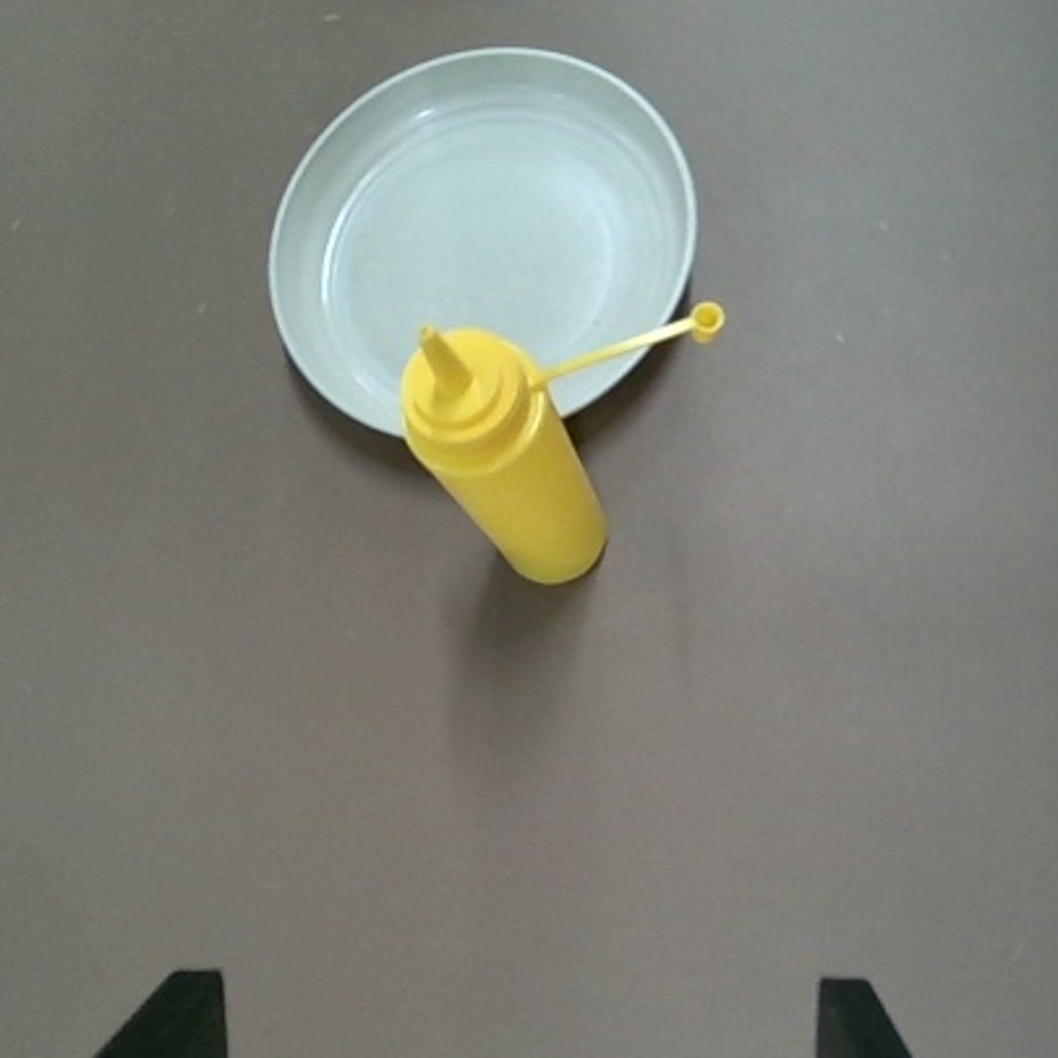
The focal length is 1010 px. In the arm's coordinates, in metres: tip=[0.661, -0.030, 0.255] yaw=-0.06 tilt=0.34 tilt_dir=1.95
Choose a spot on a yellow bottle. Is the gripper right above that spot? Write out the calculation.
Yellow bottle: at (508, 468)
Spot straight below the gripper: (661, 897)
Offset right in the image ≈ -0.032 m
Offset up in the image ≈ 0.136 m
Image right, in the arm's axes = (cos(yaw), sin(yaw)) = (cos(-0.06), sin(-0.06)) = (0.998, -0.060)
Image up, in the arm's axes = (-sin(yaw), cos(yaw)) = (0.060, 0.998)
Move = offset right × image right + offset up × image up = -0.032 × (0.998, -0.060) + 0.136 × (0.060, 0.998) = (-0.024, 0.138) m
Goal = tip + move = (0.661, -0.030) + (-0.024, 0.138) = (0.637, 0.108) m
Distance to move = √((-0.024)² + 0.138²) = 0.140 m
Lined up (within 0.02 m)? 0.140 ≥ 0.02, so no
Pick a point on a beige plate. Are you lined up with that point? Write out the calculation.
Beige plate: at (542, 184)
Spot straight below the gripper: (661, 897)
Offset right in the image ≈ -0.048 m
Offset up in the image ≈ 0.328 m
Image right, in the arm's axes = (cos(yaw), sin(yaw)) = (cos(-0.06), sin(-0.06)) = (0.998, -0.060)
Image up, in the arm's axes = (-sin(yaw), cos(yaw)) = (0.060, 0.998)
Move = offset right × image right + offset up × image up = -0.048 × (0.998, -0.060) + 0.328 × (0.060, 0.998) = (-0.028, 0.330) m
Goal = tip + move = (0.661, -0.030) + (-0.028, 0.330) = (0.633, 0.300) m
Distance to move = √((-0.028)² + 0.330²) = 0.331 m
Lined up (within 0.02 m)? 0.331 ≥ 0.02, so no
